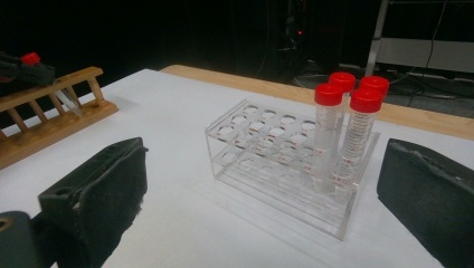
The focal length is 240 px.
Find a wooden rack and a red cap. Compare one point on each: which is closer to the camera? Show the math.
Wooden rack: at (20, 144), depth ≈ 37.8 cm
Red cap: at (328, 92), depth ≈ 18.5 cm
Comparison: 18.5 < 37.8
Closer to the camera: red cap
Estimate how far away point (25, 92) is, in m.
0.36
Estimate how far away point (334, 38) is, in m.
1.55
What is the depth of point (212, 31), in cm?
153.7
